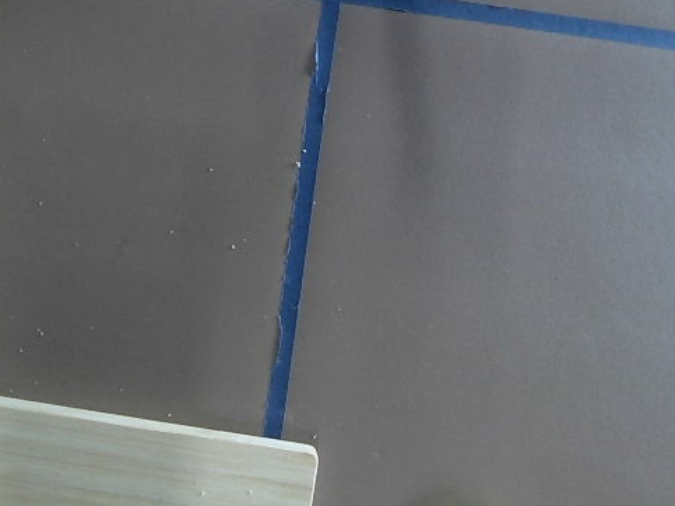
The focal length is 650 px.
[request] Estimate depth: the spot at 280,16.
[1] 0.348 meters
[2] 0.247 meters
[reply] 1
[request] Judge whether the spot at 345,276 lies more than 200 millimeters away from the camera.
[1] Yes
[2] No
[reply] 1
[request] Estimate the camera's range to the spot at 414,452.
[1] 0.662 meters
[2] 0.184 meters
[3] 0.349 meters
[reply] 3
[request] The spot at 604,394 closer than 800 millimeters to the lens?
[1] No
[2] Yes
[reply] 2
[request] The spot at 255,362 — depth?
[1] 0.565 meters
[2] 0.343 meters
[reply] 2
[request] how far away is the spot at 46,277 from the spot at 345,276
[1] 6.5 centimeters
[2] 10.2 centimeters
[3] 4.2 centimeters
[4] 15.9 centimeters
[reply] 4
